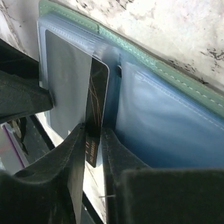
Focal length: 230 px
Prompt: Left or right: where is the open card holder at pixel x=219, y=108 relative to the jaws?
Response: Right

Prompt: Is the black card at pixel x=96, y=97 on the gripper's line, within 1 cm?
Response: Nope

